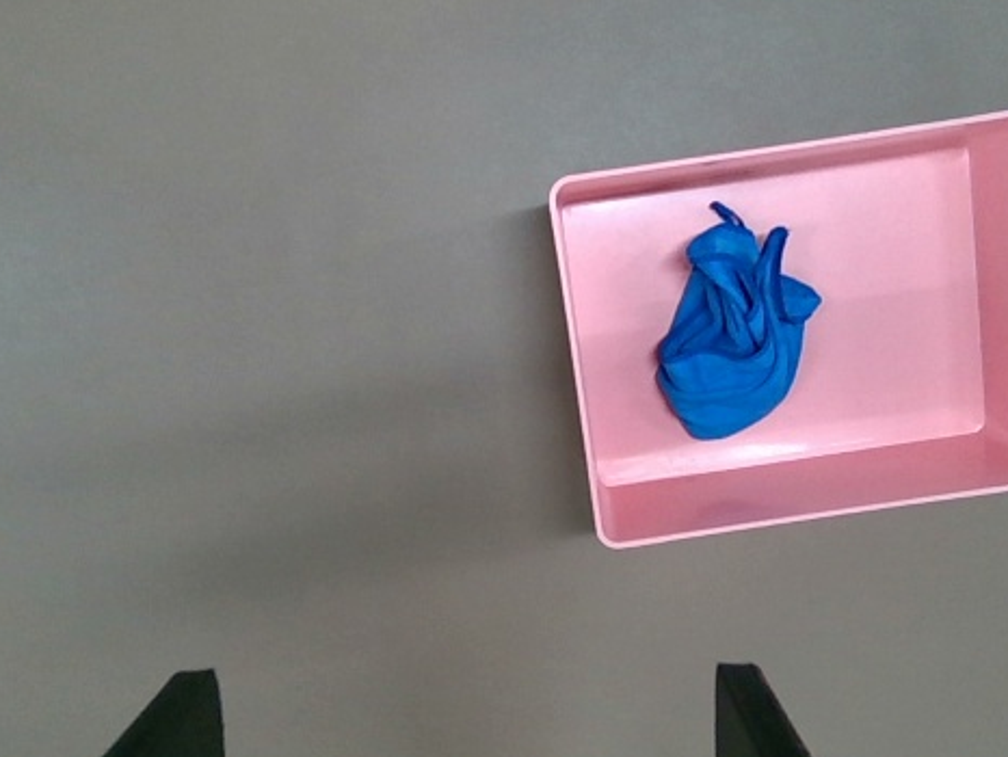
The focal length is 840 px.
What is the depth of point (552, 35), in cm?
58.2
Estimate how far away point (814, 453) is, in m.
0.63
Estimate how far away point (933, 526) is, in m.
0.64
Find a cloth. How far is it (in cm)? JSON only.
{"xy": [732, 347], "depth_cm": 59.3}
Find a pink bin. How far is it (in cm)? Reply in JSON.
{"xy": [931, 232], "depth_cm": 60.5}
